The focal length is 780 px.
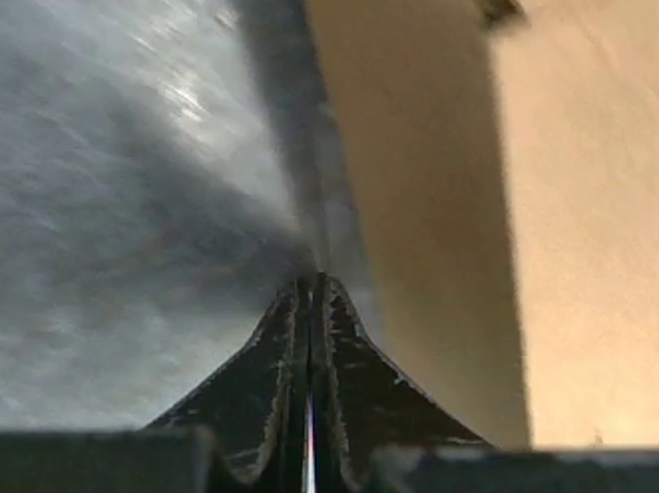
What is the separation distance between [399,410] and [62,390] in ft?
0.247

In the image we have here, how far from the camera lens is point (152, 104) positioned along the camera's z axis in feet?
0.403

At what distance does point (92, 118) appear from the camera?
0.391 feet

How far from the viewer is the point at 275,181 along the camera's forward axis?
0.139m

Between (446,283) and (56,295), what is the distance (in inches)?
2.52

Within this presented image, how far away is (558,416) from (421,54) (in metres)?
0.059

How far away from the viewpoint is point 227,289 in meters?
0.145

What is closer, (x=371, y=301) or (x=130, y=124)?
(x=130, y=124)

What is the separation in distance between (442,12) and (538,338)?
4.7 centimetres

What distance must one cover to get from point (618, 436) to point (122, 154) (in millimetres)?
92

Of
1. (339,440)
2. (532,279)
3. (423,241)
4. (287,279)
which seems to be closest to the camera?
(339,440)

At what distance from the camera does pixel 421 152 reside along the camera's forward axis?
0.111 metres

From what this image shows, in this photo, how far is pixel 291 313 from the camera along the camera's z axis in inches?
4.86

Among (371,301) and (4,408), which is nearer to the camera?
(4,408)

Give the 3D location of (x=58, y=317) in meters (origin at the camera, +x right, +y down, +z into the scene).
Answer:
(-0.046, 0.012, 0.131)

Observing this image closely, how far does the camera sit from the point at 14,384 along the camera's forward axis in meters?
0.133

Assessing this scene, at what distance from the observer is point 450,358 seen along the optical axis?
0.443 feet

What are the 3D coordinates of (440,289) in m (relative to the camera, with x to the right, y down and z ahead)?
(0.018, 0.007, 0.126)

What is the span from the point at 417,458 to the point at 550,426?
9.1cm

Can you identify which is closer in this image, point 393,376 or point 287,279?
point 393,376

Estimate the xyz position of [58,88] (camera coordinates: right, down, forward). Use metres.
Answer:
(-0.041, -0.024, 0.115)

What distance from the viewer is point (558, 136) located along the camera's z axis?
9.3cm

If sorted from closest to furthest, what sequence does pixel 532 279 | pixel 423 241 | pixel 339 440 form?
pixel 339 440
pixel 532 279
pixel 423 241
